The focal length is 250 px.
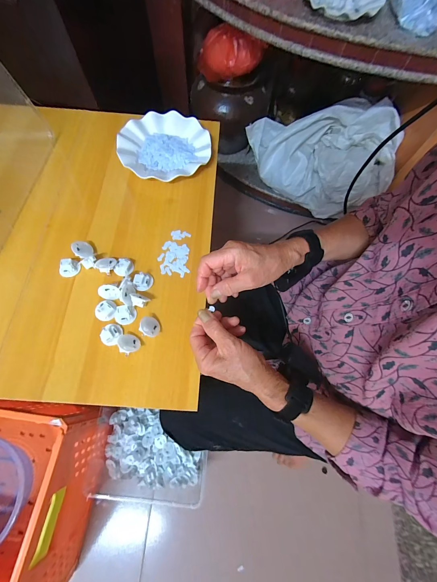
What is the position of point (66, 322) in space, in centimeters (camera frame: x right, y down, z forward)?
(-23.7, 4.9, 38.7)

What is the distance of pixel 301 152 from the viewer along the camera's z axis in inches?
35.83

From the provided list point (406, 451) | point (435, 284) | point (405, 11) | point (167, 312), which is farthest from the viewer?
point (405, 11)

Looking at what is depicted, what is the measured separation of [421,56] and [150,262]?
0.769 m

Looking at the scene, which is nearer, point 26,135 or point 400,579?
point 26,135

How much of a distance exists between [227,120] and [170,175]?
23.70 inches

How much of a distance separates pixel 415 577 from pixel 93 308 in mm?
1109

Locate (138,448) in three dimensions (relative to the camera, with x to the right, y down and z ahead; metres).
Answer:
(-0.213, 0.422, 0.662)

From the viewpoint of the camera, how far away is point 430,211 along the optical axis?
0.253m

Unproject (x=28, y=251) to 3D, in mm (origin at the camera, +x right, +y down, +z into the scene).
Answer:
(-323, -67, 420)

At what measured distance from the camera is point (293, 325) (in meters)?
0.428

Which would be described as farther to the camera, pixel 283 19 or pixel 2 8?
pixel 283 19

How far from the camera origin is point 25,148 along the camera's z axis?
502 mm

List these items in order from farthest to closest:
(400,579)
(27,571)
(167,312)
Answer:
1. (400,579)
2. (27,571)
3. (167,312)

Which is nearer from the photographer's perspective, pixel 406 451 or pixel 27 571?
pixel 406 451

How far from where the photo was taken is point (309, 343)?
0.410 m

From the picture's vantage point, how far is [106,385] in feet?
1.173

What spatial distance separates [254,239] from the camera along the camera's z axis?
1.018 metres

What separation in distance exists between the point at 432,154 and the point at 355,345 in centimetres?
24.9

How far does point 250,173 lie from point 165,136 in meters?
0.632

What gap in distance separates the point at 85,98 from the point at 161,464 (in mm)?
918

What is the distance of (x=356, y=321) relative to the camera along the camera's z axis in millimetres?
329

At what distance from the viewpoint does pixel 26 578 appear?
0.458 meters
